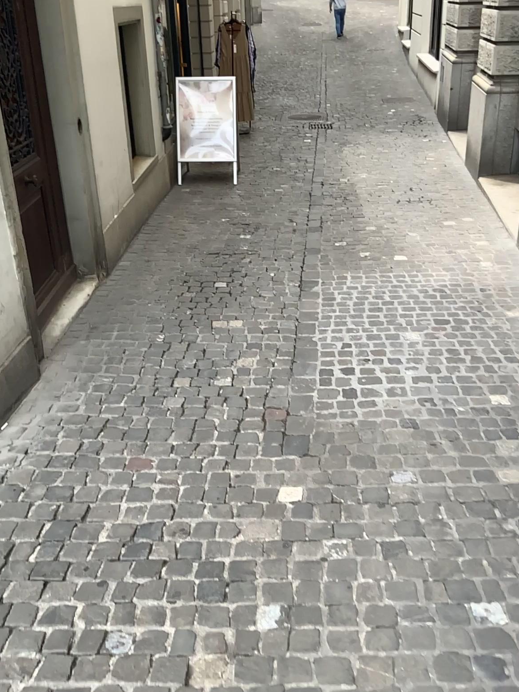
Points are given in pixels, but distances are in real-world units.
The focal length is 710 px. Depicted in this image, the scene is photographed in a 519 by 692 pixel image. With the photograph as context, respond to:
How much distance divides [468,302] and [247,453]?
2117 mm

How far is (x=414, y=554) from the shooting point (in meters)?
2.42

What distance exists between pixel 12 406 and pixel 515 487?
7.19 ft

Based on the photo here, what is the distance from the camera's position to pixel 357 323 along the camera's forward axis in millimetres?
4258

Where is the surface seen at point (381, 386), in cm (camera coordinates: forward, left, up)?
(355, -61, -20)

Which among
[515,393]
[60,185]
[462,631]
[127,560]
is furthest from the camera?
[60,185]

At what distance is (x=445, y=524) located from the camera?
8.37 feet

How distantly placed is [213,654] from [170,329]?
2414mm

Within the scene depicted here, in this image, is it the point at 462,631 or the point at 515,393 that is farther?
the point at 515,393

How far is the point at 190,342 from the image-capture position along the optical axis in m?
4.06

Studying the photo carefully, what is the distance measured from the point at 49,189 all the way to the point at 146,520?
245 cm

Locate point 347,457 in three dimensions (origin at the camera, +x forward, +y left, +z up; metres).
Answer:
(3.00, -0.37, -0.46)

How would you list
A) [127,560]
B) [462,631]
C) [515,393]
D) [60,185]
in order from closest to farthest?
1. [462,631]
2. [127,560]
3. [515,393]
4. [60,185]

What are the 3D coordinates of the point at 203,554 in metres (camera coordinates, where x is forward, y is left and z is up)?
(2.46, 0.19, -0.70)

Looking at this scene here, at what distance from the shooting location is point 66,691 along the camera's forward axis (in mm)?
1957

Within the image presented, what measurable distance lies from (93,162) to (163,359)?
5.44 ft

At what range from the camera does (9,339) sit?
3213 millimetres

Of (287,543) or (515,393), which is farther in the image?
(515,393)

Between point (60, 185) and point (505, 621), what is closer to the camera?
point (505, 621)

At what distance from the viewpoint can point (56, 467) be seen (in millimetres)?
2946

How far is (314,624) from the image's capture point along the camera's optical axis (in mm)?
2144

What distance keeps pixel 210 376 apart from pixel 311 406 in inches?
23.5

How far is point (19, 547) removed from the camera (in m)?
2.50
